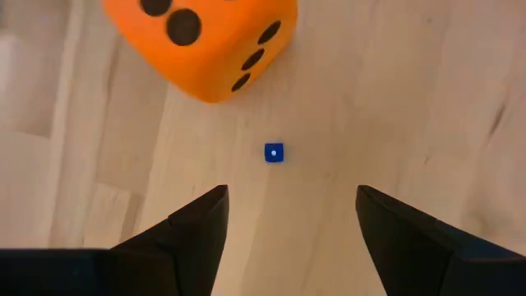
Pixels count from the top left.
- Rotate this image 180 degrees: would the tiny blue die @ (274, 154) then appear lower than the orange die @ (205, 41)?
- No
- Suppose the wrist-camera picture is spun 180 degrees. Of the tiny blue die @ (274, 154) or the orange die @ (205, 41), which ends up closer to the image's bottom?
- The orange die
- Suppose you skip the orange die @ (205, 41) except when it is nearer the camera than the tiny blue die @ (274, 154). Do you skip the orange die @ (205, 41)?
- No
